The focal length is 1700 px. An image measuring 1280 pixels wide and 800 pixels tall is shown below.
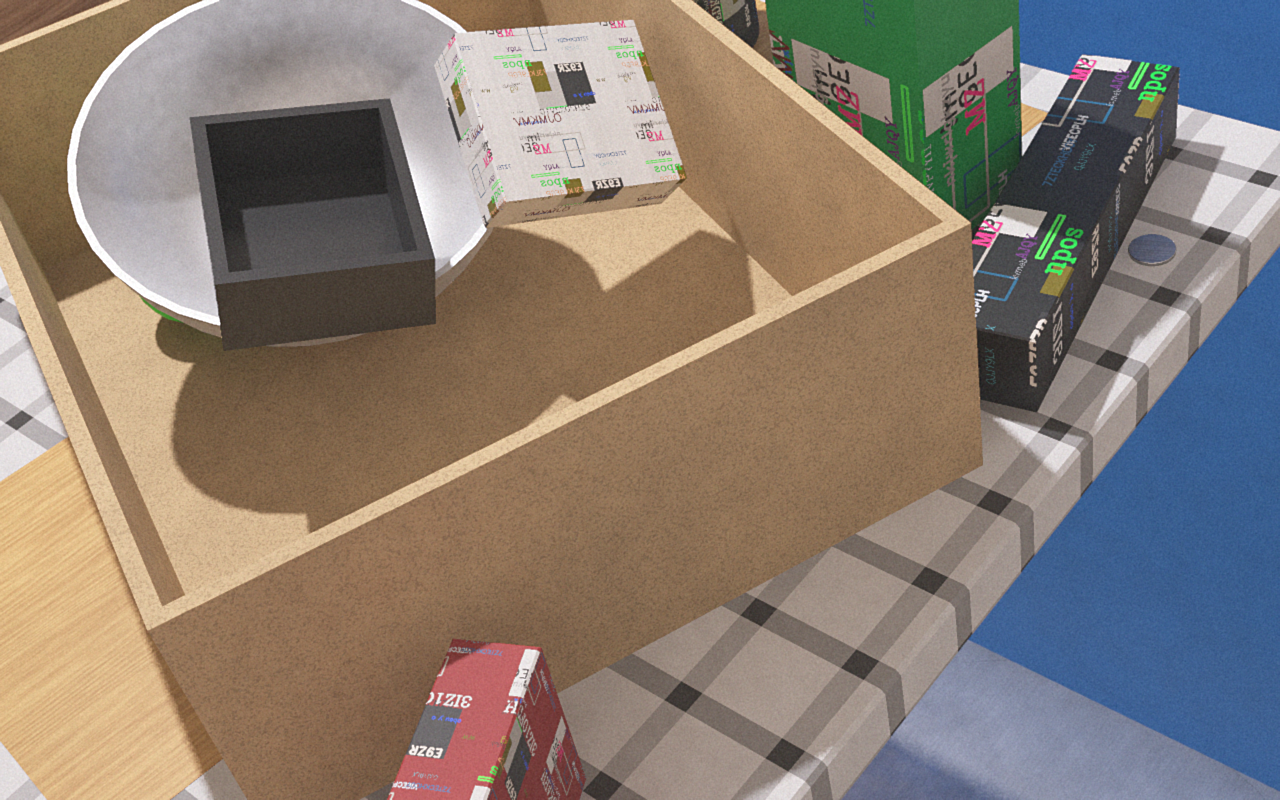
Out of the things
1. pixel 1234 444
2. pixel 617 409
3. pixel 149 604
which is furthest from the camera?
pixel 1234 444

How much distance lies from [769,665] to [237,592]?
196 millimetres

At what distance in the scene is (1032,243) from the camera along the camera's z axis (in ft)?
2.27

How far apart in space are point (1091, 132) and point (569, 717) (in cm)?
34.4

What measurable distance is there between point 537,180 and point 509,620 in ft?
0.65

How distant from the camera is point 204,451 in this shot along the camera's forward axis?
0.74 meters

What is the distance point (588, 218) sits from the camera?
81.8 centimetres

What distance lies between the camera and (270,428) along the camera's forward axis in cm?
74.7

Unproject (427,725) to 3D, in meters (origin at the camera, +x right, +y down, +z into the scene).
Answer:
(-0.065, 0.100, 0.523)

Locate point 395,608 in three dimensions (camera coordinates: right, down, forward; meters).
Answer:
(-0.080, 0.068, 0.555)

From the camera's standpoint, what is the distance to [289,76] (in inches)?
31.37

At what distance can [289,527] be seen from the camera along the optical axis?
27.57 inches

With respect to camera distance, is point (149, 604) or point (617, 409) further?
point (617, 409)

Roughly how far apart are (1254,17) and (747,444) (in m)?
0.61

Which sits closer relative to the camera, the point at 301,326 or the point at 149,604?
the point at 149,604

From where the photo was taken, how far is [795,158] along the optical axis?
677 millimetres

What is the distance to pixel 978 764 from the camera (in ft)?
5.22
